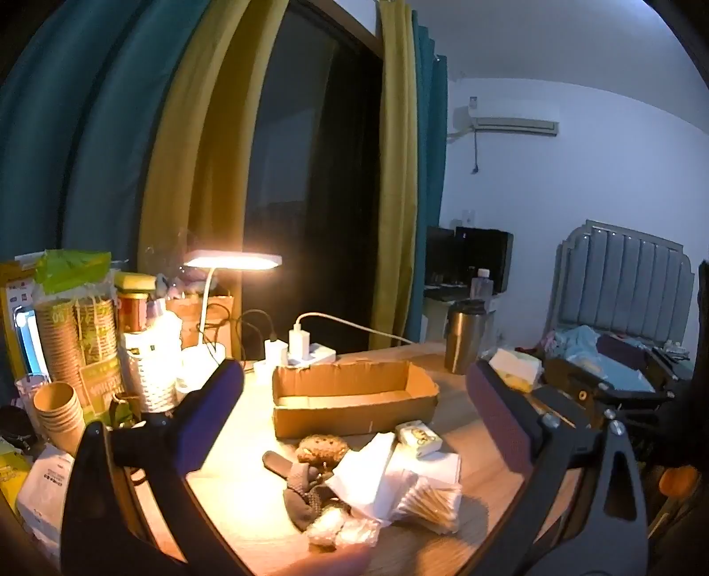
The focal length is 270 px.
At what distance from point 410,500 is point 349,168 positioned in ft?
4.513

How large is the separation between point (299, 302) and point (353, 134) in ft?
3.030

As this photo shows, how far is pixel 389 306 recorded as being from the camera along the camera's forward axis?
1.172 m

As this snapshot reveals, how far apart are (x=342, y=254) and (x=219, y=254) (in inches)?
38.20

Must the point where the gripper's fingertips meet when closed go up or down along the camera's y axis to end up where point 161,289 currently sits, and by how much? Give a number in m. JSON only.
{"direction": "up", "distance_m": 0.029}

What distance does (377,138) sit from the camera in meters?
1.153

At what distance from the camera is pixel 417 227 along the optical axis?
1.230 metres

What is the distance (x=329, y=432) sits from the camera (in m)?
0.364

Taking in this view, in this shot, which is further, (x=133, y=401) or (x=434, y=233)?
(x=434, y=233)

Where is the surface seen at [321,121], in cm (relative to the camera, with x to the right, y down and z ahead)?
(-15.3, -80.8, 114.5)

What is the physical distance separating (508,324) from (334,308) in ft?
5.277

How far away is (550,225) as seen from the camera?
1.726 meters

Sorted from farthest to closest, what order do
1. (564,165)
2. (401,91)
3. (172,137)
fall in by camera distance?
(564,165)
(401,91)
(172,137)

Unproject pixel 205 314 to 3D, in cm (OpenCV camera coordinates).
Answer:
(-27.1, 5.2, 44.8)

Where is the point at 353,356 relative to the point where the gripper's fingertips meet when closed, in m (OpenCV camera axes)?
(0.004, 0.142, 0.538)

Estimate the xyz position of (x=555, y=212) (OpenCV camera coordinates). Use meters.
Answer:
(1.638, -0.600, 1.686)

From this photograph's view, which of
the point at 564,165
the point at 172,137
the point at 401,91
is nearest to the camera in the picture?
the point at 172,137

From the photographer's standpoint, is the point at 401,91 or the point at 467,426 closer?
the point at 467,426

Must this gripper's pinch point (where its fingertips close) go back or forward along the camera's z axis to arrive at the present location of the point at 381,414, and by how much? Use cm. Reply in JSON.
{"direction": "forward", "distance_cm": 24.1}

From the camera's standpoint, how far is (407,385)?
50.9 centimetres

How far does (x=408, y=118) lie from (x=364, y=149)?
0.275 meters

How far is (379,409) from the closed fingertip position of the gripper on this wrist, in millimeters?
278

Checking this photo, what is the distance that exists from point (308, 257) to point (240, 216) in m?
0.592

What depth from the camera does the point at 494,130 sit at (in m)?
1.873

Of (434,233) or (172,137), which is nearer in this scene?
(172,137)

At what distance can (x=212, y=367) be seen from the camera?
1.438ft

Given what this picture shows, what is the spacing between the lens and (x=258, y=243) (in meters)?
0.996
